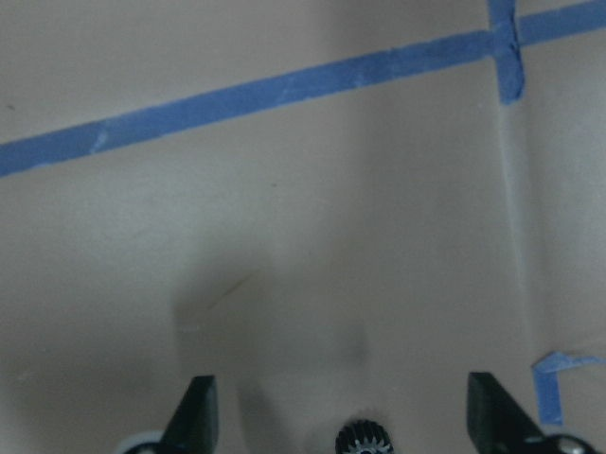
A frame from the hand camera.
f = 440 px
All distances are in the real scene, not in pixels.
Input: How long would a straight line from the point at (60, 62) to the point at (410, 21) be? Tell me briefly.
Output: It's about 113 millimeters.
Input: How long would a straight line from the point at (509, 421) to the point at (90, 328) be? Tell me briefly.
Output: It's about 137 millimeters.
Input: How long would a straight line from the point at (187, 192) to the point at (474, 152) be? Tell me briefly.
Output: It's about 101 millimeters.
Input: How far is the point at (509, 421) from me, looking through this camera? Tell me briefly.
Output: Close to 116 millimeters.
Input: Where along the depth axis is the point at (474, 152), counting from the camera? Tell me briefly.
Output: It's 155 millimeters away.
Input: distance from camera to the point at (410, 21)? Tell me briefly.
Output: The camera is 144 millimeters from the point at (410, 21).
